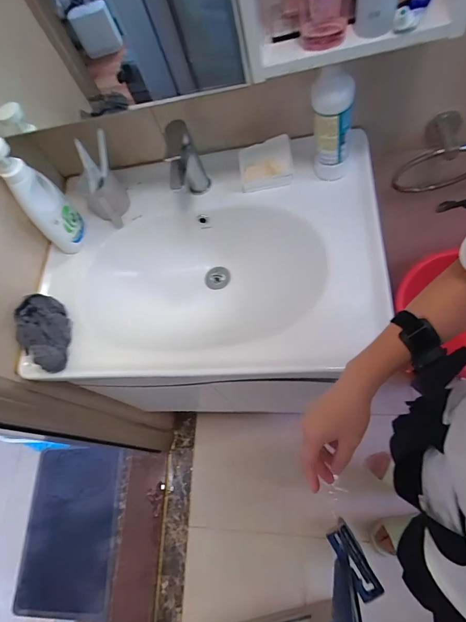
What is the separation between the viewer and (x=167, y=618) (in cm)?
108.8

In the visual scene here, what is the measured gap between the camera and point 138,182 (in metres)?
0.845

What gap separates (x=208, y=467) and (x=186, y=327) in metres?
0.698

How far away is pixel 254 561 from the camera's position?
113.7cm

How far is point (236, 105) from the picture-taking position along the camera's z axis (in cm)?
69.0

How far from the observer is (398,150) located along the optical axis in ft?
2.511

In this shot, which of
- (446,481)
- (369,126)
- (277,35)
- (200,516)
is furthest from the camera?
(200,516)

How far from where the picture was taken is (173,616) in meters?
1.093

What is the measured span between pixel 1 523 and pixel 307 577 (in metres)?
1.213

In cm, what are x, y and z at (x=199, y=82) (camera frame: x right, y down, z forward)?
(-17.4, -118.1, 189.6)

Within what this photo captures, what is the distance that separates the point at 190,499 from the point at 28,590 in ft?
2.114

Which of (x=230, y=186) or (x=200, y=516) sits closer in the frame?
(x=230, y=186)

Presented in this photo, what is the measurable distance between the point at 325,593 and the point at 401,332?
101.0 cm

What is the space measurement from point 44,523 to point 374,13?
5.521 ft

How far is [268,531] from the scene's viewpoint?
1151mm

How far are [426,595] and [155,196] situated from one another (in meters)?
0.929

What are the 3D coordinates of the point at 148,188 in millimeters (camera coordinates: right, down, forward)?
(-197, -283, 835)

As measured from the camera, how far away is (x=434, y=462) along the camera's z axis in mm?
410

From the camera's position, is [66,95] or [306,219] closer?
[306,219]

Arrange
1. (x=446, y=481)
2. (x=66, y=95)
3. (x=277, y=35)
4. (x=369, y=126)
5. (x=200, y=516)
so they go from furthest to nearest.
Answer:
(x=200, y=516)
(x=66, y=95)
(x=369, y=126)
(x=277, y=35)
(x=446, y=481)

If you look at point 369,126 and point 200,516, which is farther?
point 200,516

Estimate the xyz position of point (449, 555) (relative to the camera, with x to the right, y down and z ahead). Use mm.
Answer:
(222, 250, 361)

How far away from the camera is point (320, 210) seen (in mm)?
753
